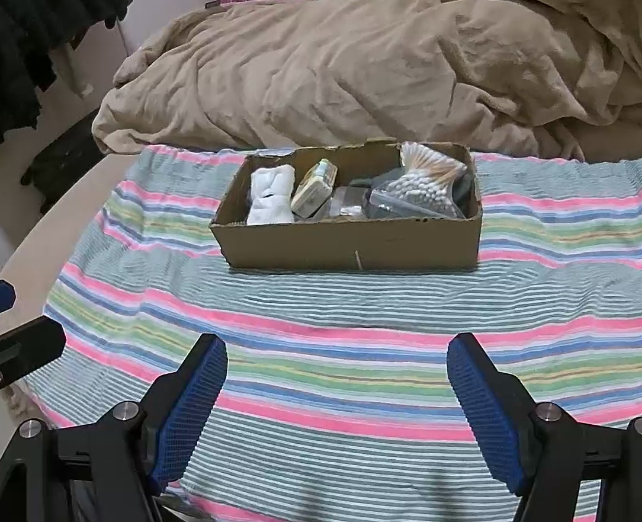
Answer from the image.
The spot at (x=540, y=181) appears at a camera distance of 37 cm.
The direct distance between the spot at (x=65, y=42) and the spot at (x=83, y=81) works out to 23 cm.
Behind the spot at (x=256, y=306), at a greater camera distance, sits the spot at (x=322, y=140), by 18 cm.
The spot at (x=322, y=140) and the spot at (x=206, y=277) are 27 cm apart.
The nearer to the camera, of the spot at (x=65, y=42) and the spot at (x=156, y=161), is the spot at (x=156, y=161).
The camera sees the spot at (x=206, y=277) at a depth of 38 cm.
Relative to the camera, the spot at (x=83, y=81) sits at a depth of 128 cm.
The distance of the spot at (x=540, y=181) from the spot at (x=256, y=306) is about 35 cm.
